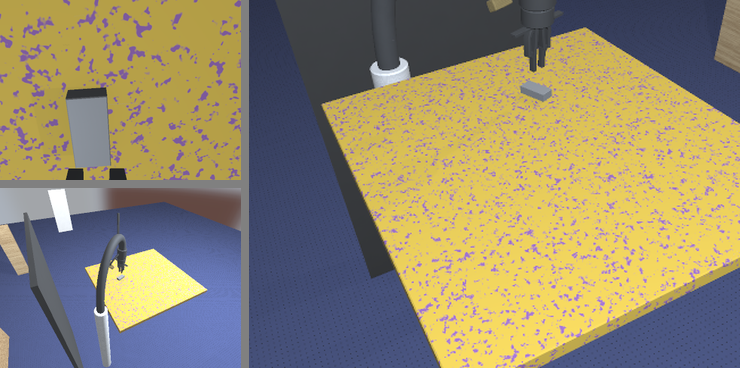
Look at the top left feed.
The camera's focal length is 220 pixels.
The forward distance from the fingertips along the approach axis to the block at <89, 127> is 4.3 cm.
On the wrist cam picture, the block at <89, 127> is away from where the fingers aim, vertically, by 0.6 cm up.
For the fingers to line up with the block at <89, 127>, the hand should shift 0.5 cm to the left.
